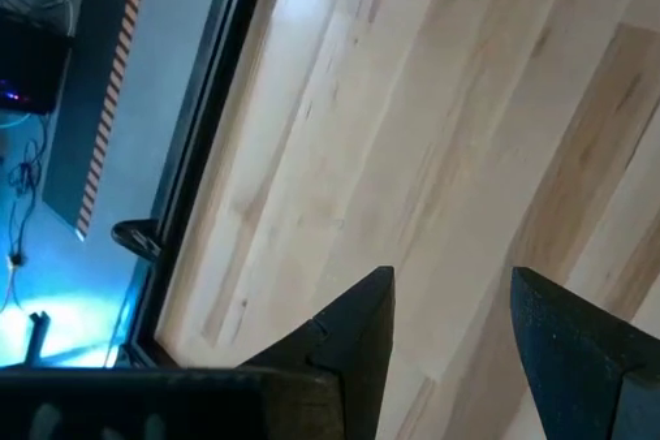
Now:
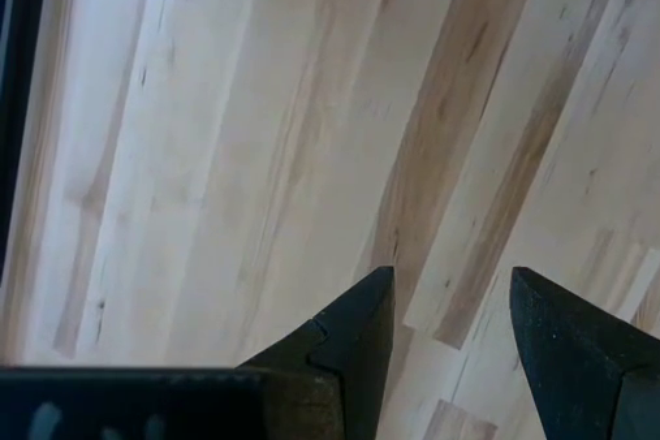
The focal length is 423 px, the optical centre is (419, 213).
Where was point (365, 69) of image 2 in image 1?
[509, 113]
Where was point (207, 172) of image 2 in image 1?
[350, 197]
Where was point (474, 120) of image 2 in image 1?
[619, 168]
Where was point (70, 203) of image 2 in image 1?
[234, 214]
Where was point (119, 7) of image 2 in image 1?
[298, 52]
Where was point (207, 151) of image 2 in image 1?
[353, 179]
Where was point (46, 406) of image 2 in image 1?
on the gripper
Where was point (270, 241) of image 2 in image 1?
[398, 267]
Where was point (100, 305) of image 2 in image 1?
[243, 303]
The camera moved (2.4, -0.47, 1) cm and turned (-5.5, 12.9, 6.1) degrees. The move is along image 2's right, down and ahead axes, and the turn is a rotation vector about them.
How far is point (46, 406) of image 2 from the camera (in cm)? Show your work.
Match in image 1: it moves with the camera, so can't triangulate
Depth by eye ≈ 3.5 cm
